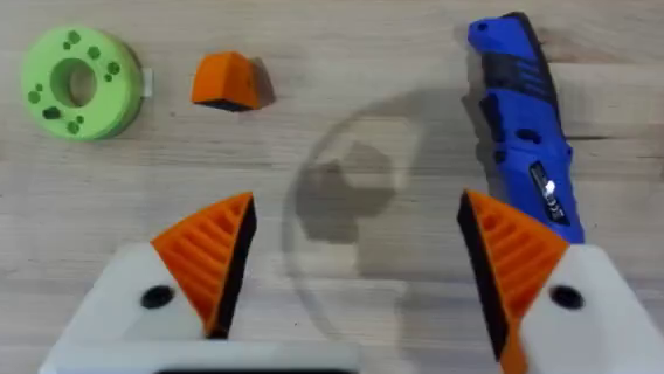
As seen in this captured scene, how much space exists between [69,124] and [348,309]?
0.27 m

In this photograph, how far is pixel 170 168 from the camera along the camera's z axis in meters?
0.36

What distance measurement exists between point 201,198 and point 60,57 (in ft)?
0.50

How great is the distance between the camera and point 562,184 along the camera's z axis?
29.5 cm

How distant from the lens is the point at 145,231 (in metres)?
0.37

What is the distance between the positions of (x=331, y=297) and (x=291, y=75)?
186mm

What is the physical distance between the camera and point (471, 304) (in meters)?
0.35

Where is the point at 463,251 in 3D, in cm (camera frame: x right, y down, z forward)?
(10.8, 5.3, 34.6)

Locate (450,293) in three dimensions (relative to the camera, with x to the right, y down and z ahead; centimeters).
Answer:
(9.8, 8.9, 35.1)

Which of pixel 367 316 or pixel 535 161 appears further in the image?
pixel 367 316

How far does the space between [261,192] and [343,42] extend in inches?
5.43

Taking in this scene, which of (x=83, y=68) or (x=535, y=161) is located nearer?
(x=535, y=161)

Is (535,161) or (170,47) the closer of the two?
(535,161)

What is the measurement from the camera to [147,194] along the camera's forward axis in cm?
36.6

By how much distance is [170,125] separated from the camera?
35.8cm

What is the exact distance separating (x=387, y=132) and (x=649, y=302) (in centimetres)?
25.4

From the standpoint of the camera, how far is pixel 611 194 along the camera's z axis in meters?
0.33

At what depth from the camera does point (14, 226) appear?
38.0 centimetres

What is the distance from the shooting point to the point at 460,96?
334 millimetres

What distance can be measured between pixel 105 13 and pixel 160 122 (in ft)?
0.32

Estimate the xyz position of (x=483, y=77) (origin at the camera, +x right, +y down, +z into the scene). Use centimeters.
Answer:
(11.9, -8.6, 32.9)
